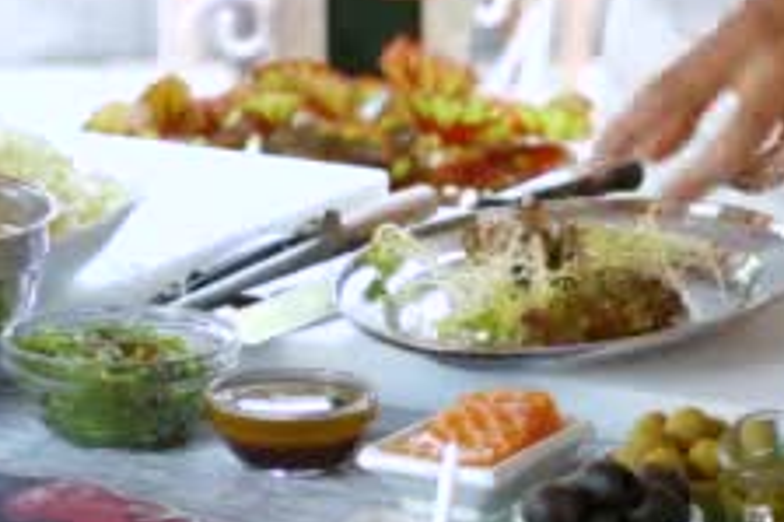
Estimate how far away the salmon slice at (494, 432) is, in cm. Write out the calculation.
Opposite edges: (414, 455), (545, 390)
Actual size ~ 9.4 cm
Apparent size = sqrt((545 - 414)**2 + (455 - 390)**2) = 146 px
Focal length ~ 3080 px
Depth = focal length * actual size / apparent size = 3080 * 9.4 / 146 = 198.3 cm
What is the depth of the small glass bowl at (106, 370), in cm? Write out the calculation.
Opposite edges: (2, 348), (236, 358)
Actual size ~ 15.9 cm
Apparent size = sqrt((236 - 2)**2 + (358 - 348)**2) = 234 px
Depth = focal length * actual size / apparent size = 3080 * 15.9 / 234 = 209.3 cm
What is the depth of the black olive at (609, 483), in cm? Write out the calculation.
Opposite edges: (578, 483), (636, 483)
Actual size ~ 3.4 cm
Apparent size = 636 - 578 = 58 px
Depth = focal length * actual size / apparent size = 3080 * 3.4 / 58 = 180.6 cm
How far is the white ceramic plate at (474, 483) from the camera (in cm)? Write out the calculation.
Opposite edges: (355, 459), (588, 452)
Actual size ~ 14.7 cm
Apparent size = sqrt((588 - 355)**2 + (459 - 452)**2) = 233 px
Depth = focal length * actual size / apparent size = 3080 * 14.7 / 233 = 194.3 cm
